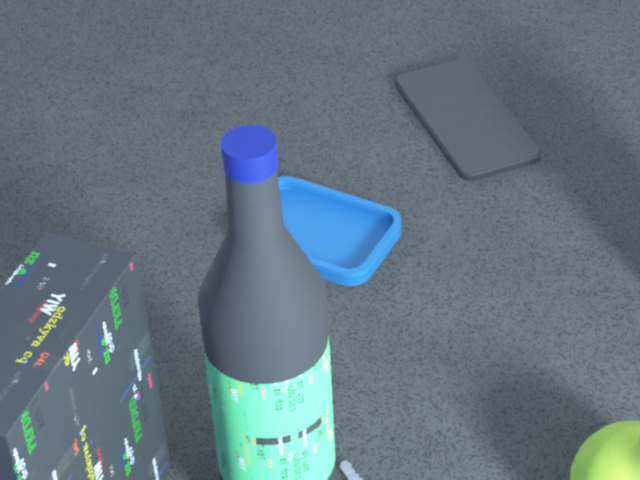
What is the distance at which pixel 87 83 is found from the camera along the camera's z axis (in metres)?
1.407

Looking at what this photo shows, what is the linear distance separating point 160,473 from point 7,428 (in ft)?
0.761

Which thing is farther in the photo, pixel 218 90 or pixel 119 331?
pixel 218 90

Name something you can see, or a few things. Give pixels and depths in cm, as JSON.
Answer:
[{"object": "bottle", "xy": [265, 330], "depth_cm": 89.3}, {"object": "phone", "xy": [467, 120], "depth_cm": 133.1}]

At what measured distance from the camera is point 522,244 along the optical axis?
4.016ft

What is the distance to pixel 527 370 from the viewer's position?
3.687ft

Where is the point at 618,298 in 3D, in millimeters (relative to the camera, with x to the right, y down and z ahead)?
(224, 44, 1175)

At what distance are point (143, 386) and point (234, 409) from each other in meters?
0.083

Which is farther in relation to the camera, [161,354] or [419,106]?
[419,106]

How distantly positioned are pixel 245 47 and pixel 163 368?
0.406 meters

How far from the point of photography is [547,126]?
4.376ft

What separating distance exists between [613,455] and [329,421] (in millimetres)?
177

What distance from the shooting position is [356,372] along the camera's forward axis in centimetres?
112.9

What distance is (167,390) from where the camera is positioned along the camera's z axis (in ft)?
3.685

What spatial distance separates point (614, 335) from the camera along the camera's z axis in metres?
1.146

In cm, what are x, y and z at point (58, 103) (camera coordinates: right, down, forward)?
(-23.1, -12.1, 138.6)

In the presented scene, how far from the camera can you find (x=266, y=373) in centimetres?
91.3

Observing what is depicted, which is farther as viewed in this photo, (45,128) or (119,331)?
(45,128)
